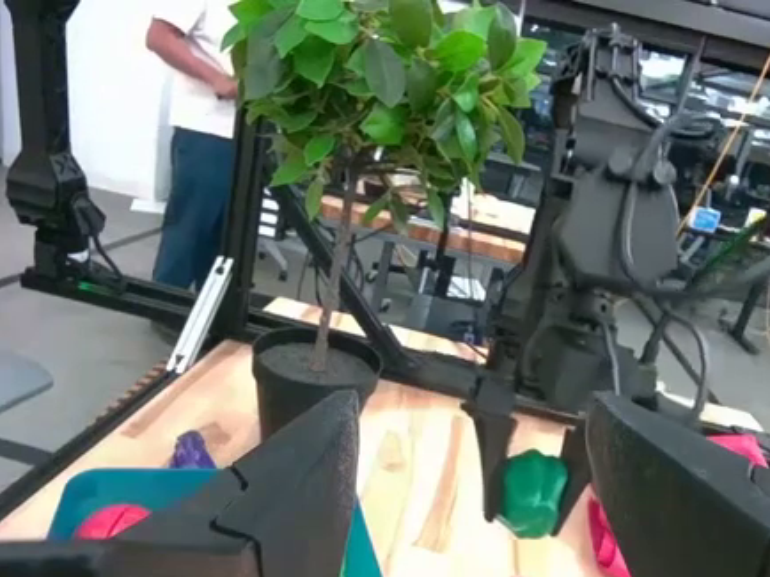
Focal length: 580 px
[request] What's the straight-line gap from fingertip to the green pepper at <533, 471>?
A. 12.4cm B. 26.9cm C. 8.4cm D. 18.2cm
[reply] B. 26.9cm
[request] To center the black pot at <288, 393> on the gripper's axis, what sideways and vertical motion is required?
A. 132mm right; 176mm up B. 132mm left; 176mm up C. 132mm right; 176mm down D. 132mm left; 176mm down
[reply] D. 132mm left; 176mm down
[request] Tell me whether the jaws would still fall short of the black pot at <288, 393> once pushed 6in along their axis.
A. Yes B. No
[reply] A. Yes
